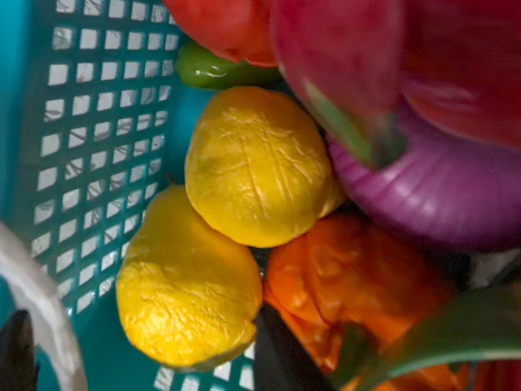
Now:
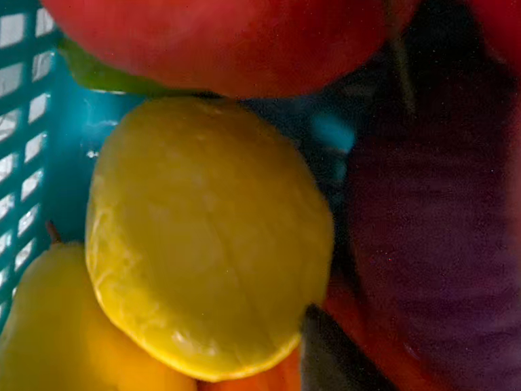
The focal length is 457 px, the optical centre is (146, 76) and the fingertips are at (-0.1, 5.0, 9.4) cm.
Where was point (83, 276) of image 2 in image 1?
[185, 198]
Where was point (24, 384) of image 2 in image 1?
[153, 239]
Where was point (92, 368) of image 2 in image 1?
[194, 234]
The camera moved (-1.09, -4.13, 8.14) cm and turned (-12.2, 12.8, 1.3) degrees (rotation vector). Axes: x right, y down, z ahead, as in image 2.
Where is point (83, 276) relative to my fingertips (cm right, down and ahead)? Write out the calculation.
In image 1: (185, 198)
Lens distortion: small
With the camera's turn undone = (185, 198) rotated by (12.2, -12.8, -1.3) degrees = (84, 98)
Shift in y = 98 - 276 = -178 px
Pixels from centre = 98 - 76 = 22 px
Depth = (focal length * move down - pixels from centre * move ahead) / shift = (457 * (-4.13) - 22 * 8.14) / (-178) = (-1887.41 - 179.08) / (-178) = -2066.49 / (-178) = 11.6 cm
Right of the camera ~ -1.6 cm
Down from the camera ~ 4.7 cm
Offset = (right, down, depth) - fingertips = (-1.6, 4.7, 11.6) - (-0.1, 5.0, 9.4) = (-1.5, -0.3, 2.2) cm
If I closed now, would that point be between the fingertips? no
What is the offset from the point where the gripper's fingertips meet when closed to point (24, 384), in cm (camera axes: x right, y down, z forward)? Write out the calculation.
In image 1: (153, 239)
Lens distortion: small
With the camera's turn undone = (153, 239) rotated by (12.2, -12.8, -1.3) degrees = (54, 138)
Shift in y = 138 - 384 = -246 px
Pixels from centre = 138 - 76 = 62 px
Depth = (focal length * move down - pixels from centre * move ahead) / shift = (457 * (-4.13) - 62 * 8.14) / (-246) = (-1887.41 - 504.68) / (-246) = -2392.09 / (-246) = 9.7 cm
Right of the camera ~ -2.6 cm
Down from the camera ~ 6.2 cm
Offset = (right, down, depth) - fingertips = (-2.6, 6.2, 9.7) - (-0.1, 5.0, 9.4) = (-2.5, 1.2, 0.3) cm
If I closed now, would that point be between the fingertips? maybe
